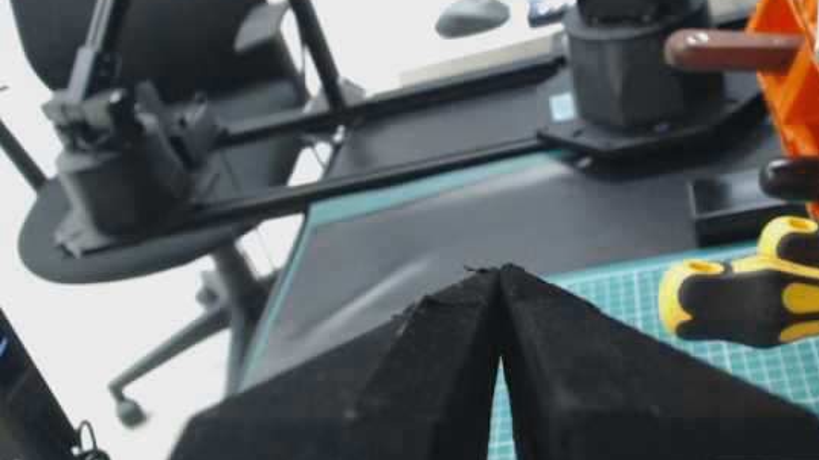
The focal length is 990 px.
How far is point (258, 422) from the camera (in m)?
0.063
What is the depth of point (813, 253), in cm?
35.7
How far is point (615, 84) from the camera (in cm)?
72.1
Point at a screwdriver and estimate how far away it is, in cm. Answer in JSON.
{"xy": [757, 300], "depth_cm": 34.4}
